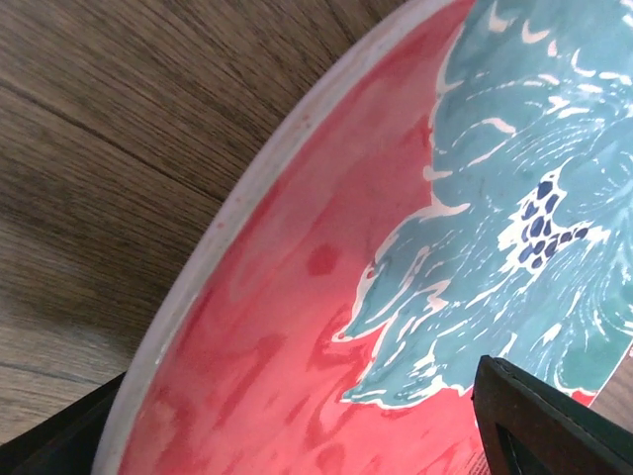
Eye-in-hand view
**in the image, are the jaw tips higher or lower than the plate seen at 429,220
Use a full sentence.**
The jaw tips are lower in the image.

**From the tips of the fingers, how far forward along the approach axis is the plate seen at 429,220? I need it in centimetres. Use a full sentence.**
The axial distance from the jaws to the plate seen at 429,220 is 2.9 cm.

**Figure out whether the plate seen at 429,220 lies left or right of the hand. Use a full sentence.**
With respect to the fingers, the plate seen at 429,220 is located on the right.

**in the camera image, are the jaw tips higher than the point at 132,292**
No.

